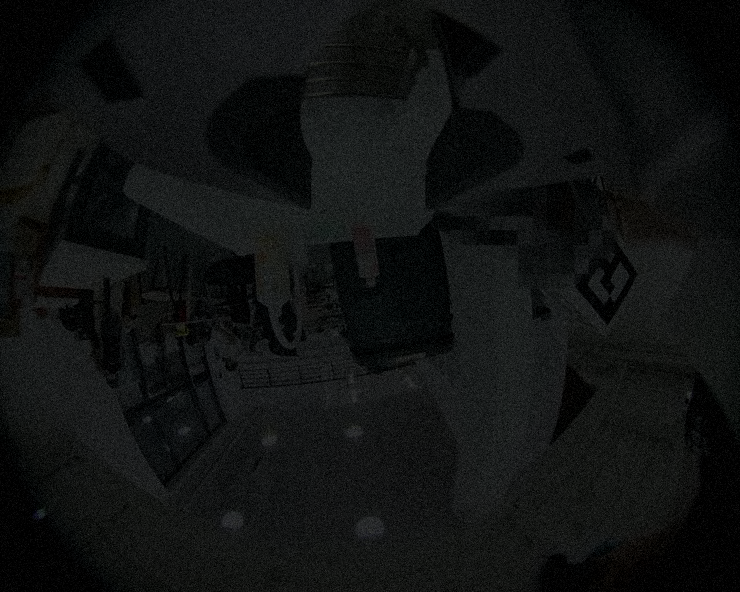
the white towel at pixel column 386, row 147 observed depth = 0.24 m.
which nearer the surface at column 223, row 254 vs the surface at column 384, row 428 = The surface at column 223, row 254.
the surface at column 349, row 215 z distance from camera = 0.49 m.
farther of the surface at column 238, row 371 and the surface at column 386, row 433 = The surface at column 238, row 371.
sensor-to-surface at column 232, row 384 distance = 4.73 m.
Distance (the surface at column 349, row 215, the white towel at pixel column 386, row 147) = 0.27 m.
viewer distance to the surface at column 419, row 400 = 5.46 m.
